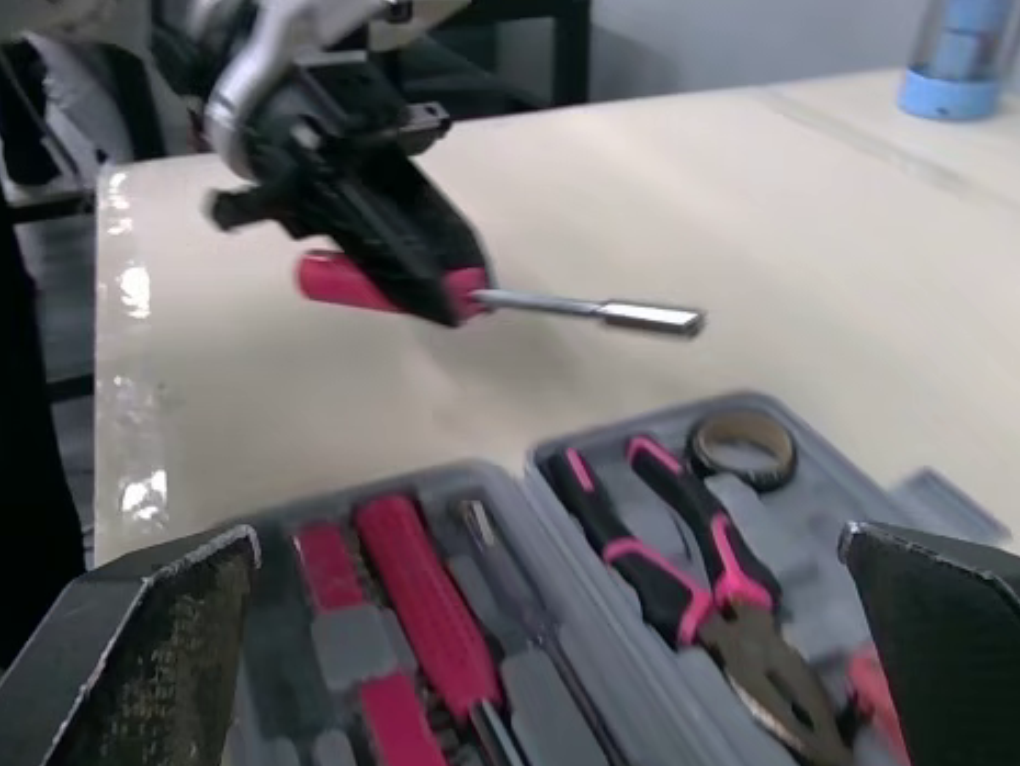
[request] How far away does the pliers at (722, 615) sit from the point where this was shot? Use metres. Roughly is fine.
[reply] I'd estimate 0.28 metres.
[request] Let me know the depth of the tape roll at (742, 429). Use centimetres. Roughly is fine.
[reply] Approximately 35 centimetres.
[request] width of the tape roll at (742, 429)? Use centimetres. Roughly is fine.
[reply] I'd put it at 4 centimetres.
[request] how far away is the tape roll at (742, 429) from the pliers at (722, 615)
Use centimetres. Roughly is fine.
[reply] The distance is about 10 centimetres.
